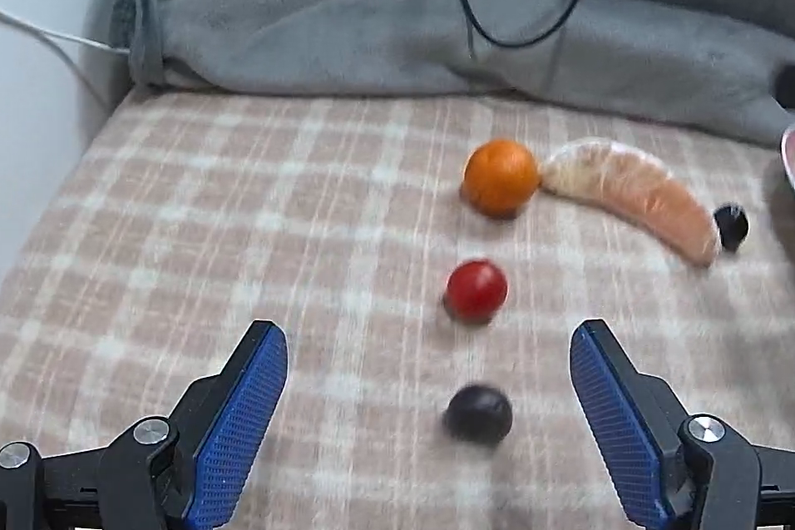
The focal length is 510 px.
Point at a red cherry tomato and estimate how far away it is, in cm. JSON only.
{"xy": [477, 289], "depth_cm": 20.4}
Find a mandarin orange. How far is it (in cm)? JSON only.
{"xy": [500, 177], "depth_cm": 24.1}
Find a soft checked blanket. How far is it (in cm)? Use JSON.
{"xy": [190, 225], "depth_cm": 22.7}
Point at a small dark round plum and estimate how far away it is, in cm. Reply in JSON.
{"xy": [477, 414], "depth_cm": 16.6}
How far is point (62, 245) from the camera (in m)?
0.207
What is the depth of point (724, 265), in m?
0.250
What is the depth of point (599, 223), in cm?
26.2
